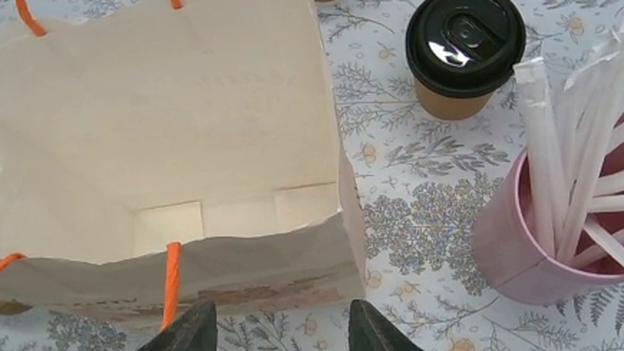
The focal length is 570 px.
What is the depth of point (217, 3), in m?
0.28
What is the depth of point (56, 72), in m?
0.31
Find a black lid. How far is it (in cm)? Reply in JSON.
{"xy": [465, 33], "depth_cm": 41.5}
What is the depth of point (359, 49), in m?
0.54
